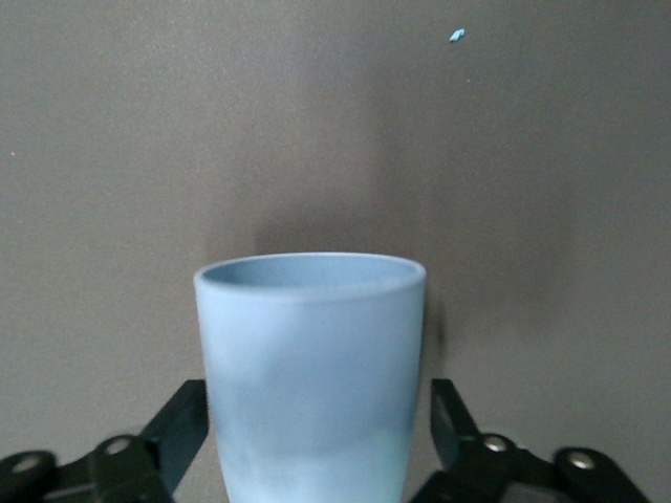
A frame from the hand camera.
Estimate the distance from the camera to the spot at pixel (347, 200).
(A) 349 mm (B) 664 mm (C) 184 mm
C
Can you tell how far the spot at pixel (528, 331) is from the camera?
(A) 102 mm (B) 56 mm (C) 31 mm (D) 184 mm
D
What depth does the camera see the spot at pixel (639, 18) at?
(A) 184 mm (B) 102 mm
A
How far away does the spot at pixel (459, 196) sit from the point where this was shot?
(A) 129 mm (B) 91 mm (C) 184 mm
C
